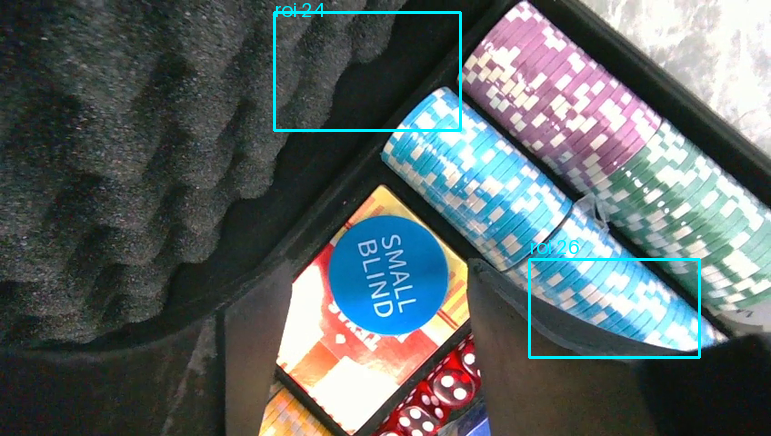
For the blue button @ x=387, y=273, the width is 5.0cm.
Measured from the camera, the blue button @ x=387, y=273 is 16.4cm away.
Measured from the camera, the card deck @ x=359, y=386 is 17.1cm away.
